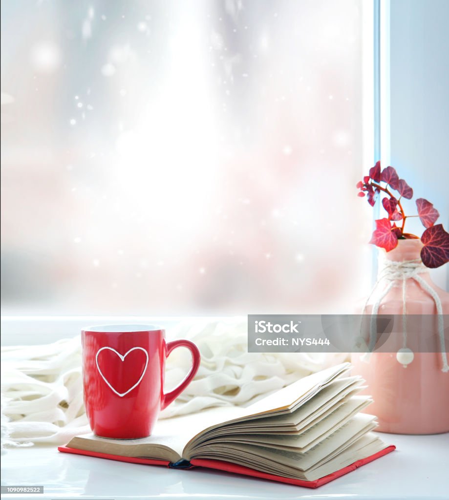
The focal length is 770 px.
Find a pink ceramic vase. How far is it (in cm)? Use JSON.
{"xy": [419, 377], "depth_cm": 77.0}
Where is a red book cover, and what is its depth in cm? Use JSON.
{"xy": [235, 468], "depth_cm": 64.3}
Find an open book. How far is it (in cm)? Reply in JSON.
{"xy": [264, 435], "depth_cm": 64.7}
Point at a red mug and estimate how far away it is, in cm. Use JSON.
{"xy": [128, 378], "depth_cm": 70.1}
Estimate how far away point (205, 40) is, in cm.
101.0
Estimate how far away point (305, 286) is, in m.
1.007
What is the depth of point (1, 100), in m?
0.992
